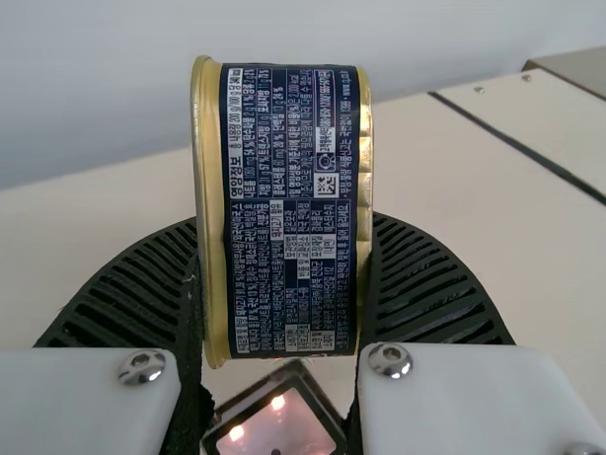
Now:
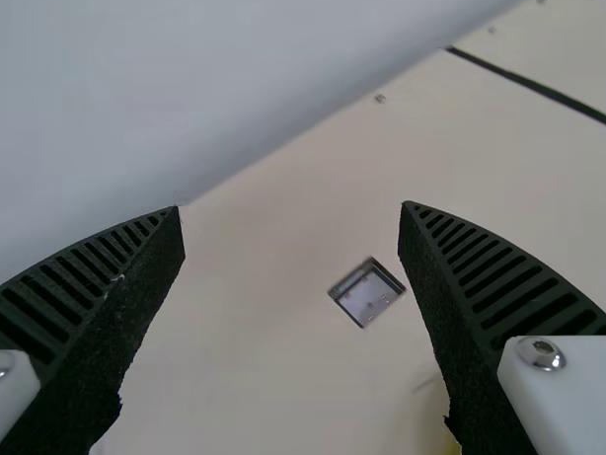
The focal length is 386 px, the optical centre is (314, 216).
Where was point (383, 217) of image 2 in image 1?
hidden
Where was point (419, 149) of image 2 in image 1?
[390, 195]
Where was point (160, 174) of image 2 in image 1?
out of view
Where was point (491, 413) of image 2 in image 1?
on the gripper
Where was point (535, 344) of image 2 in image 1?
on the gripper
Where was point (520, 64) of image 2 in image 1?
[512, 129]
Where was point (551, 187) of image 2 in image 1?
[569, 285]
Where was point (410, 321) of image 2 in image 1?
out of view
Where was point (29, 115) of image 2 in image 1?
out of view
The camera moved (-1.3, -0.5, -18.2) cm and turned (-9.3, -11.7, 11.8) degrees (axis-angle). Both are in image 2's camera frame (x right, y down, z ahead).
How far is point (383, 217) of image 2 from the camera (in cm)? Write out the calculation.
Match in image 1: hidden, so can't triangulate
Depth ≈ 43.0 cm
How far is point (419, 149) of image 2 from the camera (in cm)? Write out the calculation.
Match in image 1: (390, 195)
Lens distortion: small
With the camera's turn undone = (390, 195) rotated by (9.3, 11.7, -11.8) degrees = (466, 103)
Shift in x = 466 - 419 = 47 px
Pixels from centre = 466 - 314 = 152 px
Depth = (focal length * move right - pixels from centre * move ahead) / shift = (386 * (-1.3) - 152 * (-18.2)) / 47 = (-501.8 - (-2766.4)) / 47 = 2264.6 / 47 = 48.2 cm
